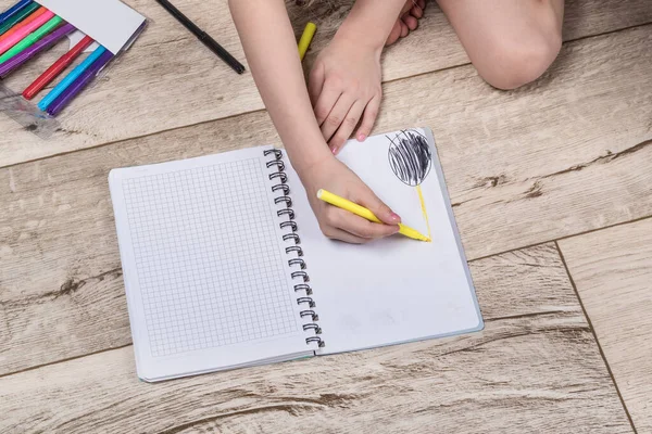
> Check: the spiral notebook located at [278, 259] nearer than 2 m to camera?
Yes.
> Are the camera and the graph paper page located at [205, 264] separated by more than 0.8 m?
Yes.
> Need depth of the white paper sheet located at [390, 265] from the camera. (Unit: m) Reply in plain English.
Depth: 1.063 m.
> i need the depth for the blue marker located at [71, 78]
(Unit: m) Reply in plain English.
Around 1.126 m.
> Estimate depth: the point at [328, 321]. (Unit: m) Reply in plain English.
1.049 m, roughly.
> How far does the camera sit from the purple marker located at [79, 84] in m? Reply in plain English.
The camera is 1.130 m from the purple marker located at [79, 84].
